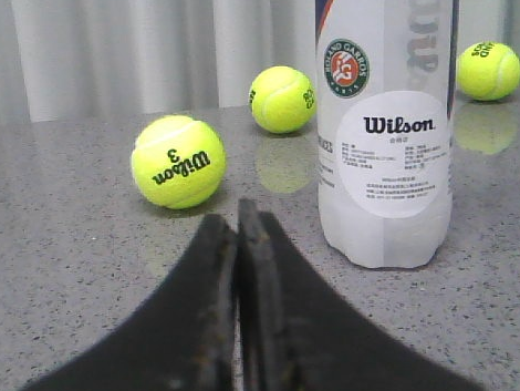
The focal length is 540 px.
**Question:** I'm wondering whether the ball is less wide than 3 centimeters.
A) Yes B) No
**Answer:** B) No

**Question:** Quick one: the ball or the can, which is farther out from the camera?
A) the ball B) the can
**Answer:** A) the ball

